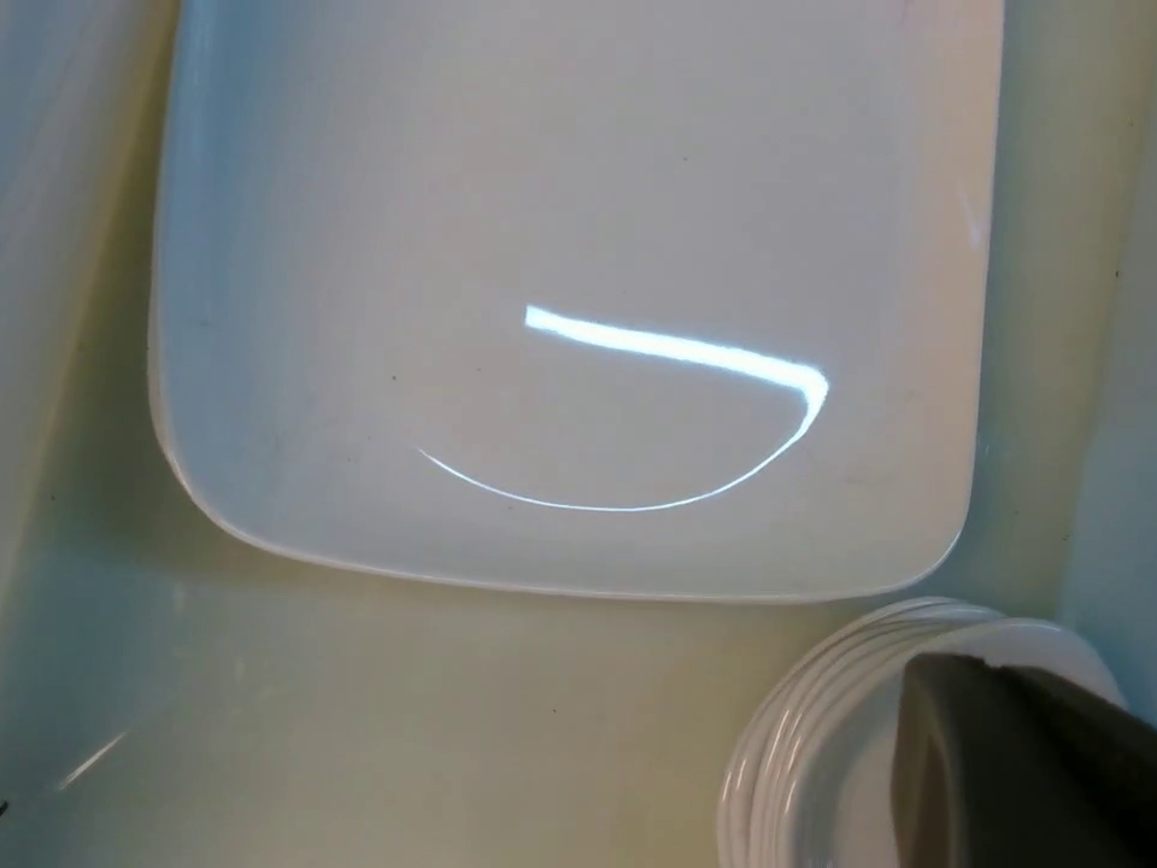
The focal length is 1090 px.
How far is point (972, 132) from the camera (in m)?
0.34
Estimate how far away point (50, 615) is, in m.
0.29
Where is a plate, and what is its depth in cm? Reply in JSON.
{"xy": [577, 303], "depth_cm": 31.4}
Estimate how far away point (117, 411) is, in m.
0.30
